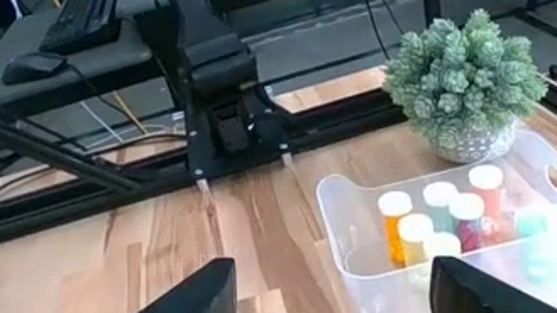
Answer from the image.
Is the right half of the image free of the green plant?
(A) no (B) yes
(A) no
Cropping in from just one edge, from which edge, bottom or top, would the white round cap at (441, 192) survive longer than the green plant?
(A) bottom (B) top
(B) top
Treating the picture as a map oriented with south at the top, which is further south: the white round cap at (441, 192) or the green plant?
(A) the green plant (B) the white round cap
(A) the green plant
